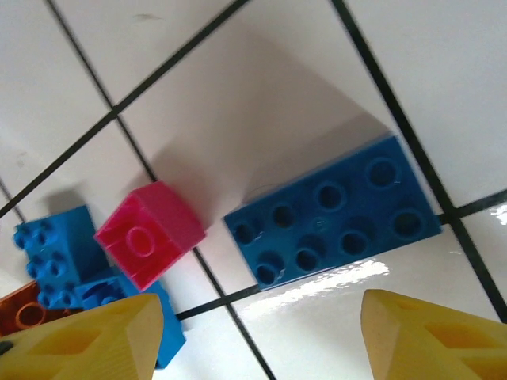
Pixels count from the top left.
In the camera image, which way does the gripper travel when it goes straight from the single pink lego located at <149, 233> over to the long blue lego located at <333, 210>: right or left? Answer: right
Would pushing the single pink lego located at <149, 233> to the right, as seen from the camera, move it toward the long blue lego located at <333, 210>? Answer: yes
